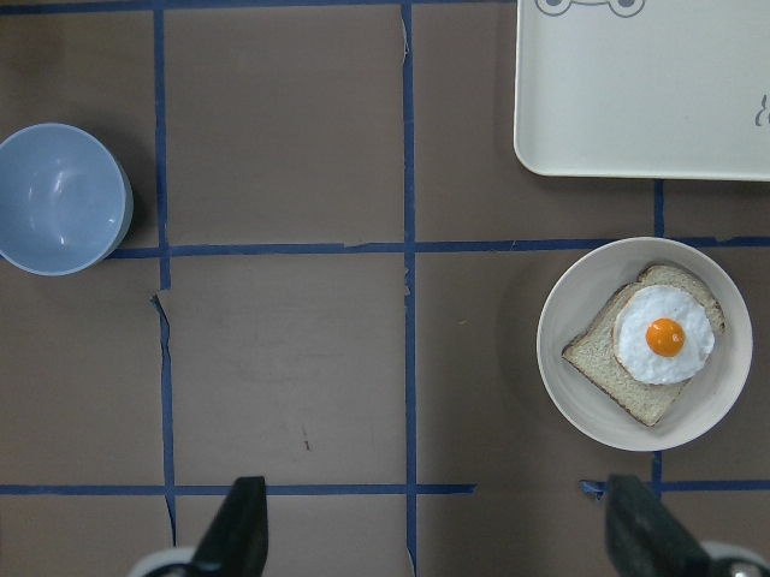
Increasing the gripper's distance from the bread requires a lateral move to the left.
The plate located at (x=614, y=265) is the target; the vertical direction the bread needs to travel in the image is up.
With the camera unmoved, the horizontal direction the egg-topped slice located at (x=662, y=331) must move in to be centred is left.
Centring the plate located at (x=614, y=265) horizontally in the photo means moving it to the left.
